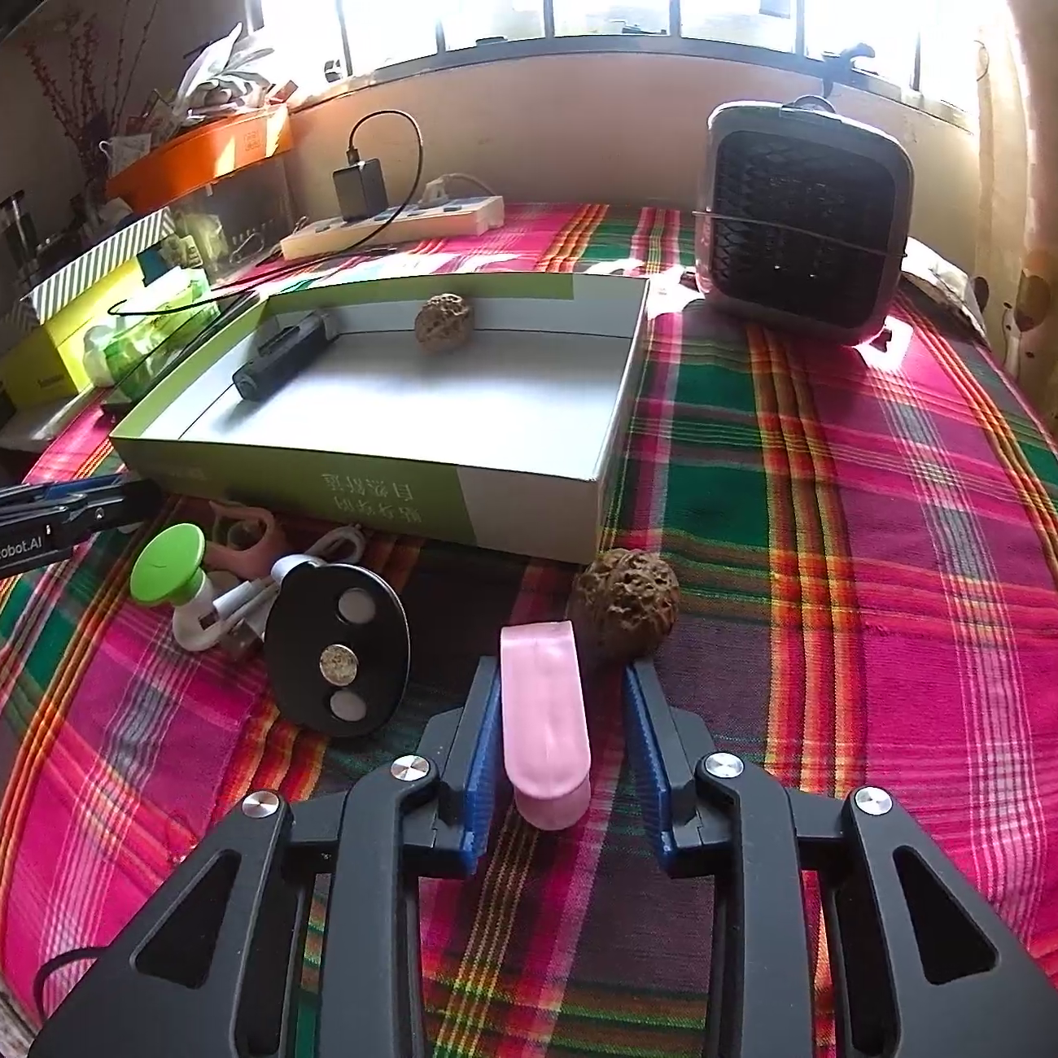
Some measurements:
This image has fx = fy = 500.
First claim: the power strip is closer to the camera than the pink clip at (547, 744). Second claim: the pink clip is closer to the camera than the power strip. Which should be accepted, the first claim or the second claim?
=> the second claim
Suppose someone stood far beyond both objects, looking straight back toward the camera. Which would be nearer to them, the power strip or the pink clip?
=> the power strip
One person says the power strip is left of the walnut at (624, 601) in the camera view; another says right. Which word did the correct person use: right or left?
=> left
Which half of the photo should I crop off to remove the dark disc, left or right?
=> left
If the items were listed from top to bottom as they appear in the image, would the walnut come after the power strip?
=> yes
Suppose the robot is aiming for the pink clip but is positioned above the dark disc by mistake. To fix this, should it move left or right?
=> right
